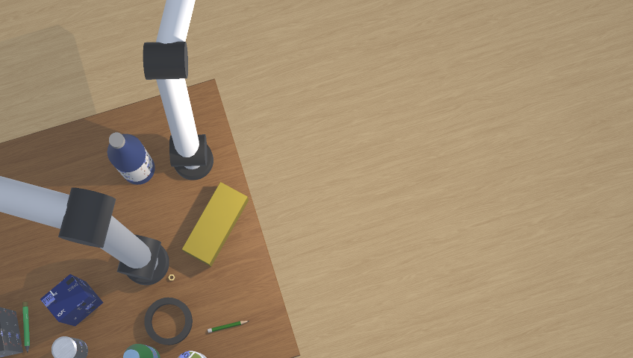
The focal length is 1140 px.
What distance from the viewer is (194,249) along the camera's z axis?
8.160 feet

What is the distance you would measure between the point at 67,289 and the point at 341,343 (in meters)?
1.039

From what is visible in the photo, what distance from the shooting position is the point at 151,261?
7.853ft

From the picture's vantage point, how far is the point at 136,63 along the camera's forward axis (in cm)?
331.8

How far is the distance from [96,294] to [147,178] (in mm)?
281

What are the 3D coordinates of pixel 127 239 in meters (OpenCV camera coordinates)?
(-0.349, 0.112, 2.097)

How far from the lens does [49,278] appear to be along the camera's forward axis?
8.288 ft

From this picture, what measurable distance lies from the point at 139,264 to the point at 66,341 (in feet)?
0.757

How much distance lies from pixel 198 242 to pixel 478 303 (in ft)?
3.377

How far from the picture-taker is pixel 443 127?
3.291m

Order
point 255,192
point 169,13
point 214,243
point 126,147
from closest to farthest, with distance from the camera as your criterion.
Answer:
point 169,13 → point 126,147 → point 214,243 → point 255,192

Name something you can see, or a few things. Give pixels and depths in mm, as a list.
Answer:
- pencil (226, 326): 2502 mm

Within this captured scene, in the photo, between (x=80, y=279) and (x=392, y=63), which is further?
(x=392, y=63)

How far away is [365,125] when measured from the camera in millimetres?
3290

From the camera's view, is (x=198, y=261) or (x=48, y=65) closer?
(x=198, y=261)

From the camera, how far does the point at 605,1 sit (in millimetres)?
3365

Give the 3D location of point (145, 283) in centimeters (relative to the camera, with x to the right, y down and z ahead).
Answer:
(-37.6, 22.8, 249.3)

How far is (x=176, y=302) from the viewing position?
2.495 m
